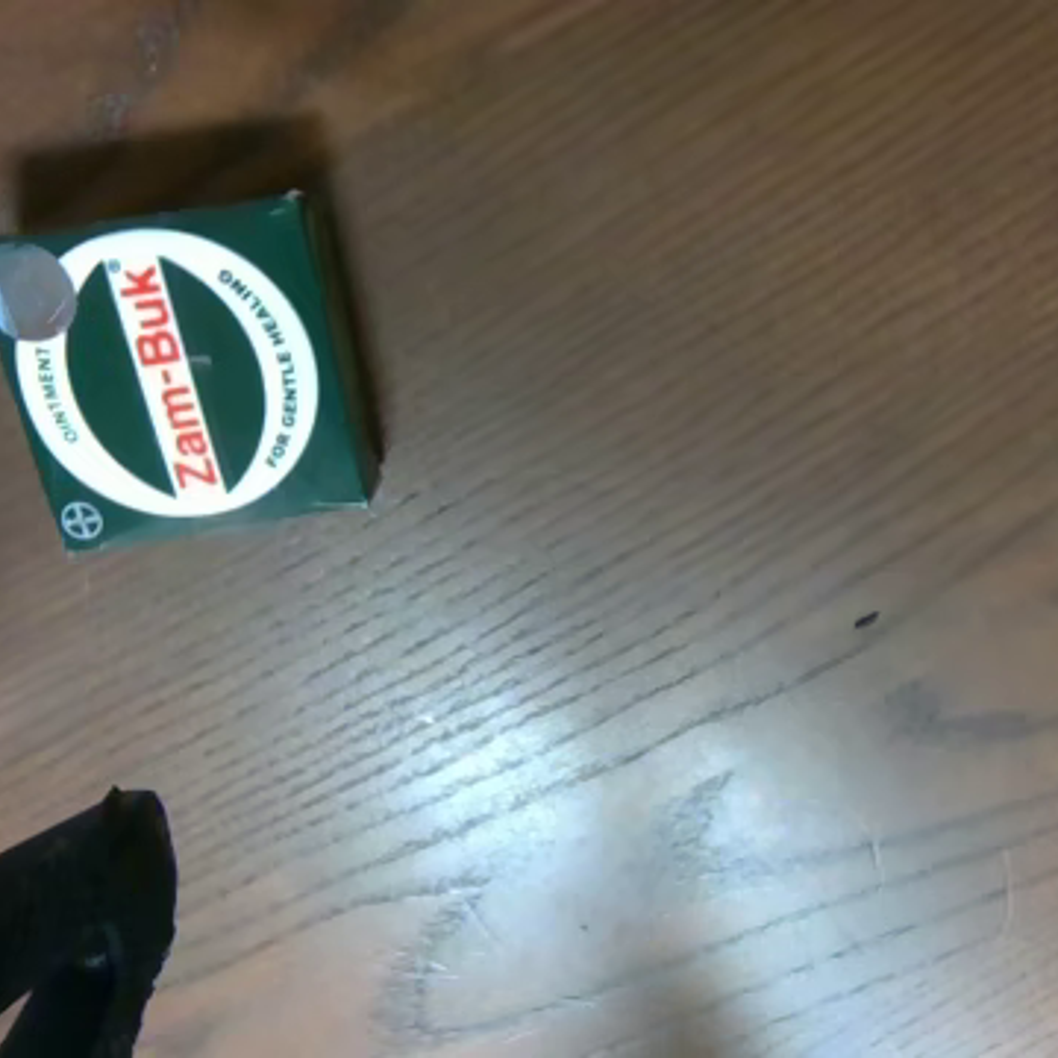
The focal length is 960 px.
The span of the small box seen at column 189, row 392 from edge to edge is 63 mm.
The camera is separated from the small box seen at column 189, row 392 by 181 mm.
